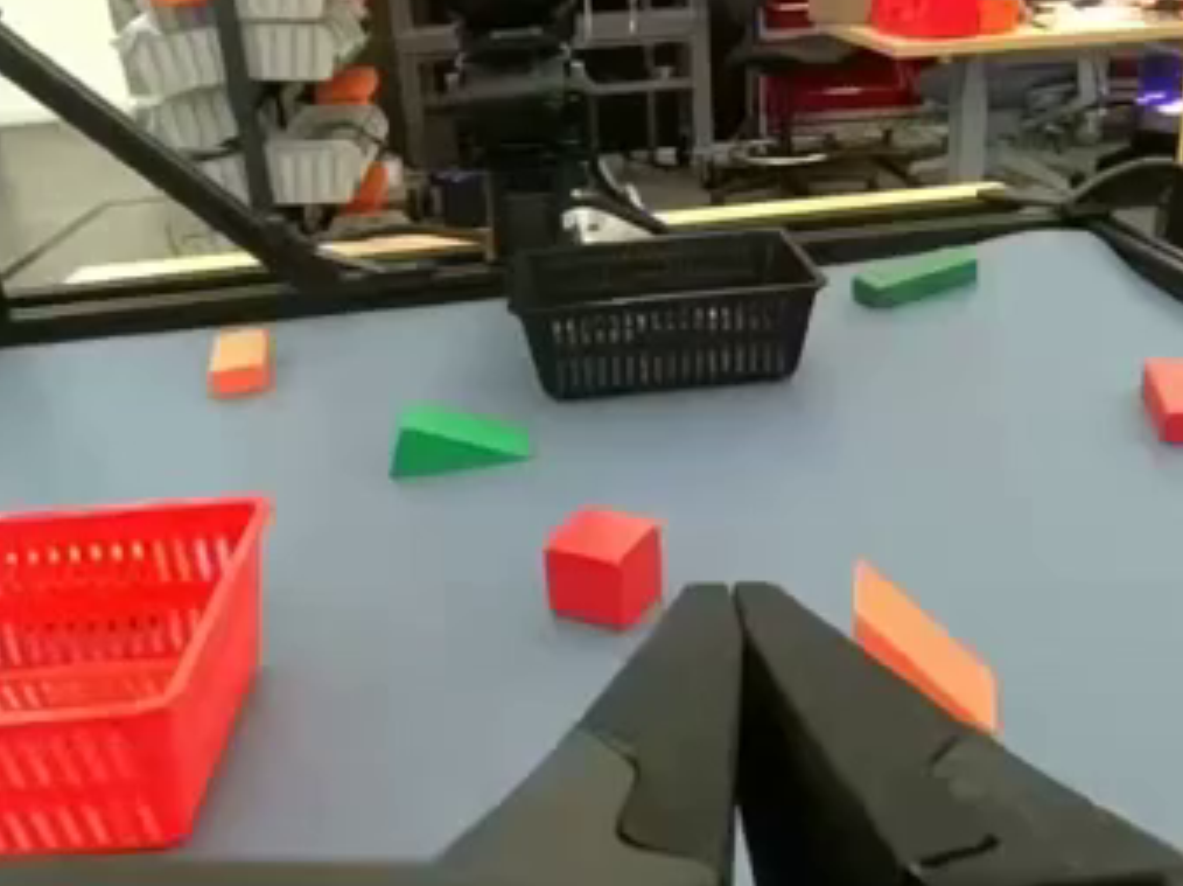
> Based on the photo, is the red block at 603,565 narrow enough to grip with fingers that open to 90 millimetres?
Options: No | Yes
Yes
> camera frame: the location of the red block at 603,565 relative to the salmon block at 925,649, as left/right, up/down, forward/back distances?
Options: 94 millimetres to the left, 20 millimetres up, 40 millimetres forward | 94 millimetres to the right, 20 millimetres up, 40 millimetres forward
94 millimetres to the left, 20 millimetres up, 40 millimetres forward
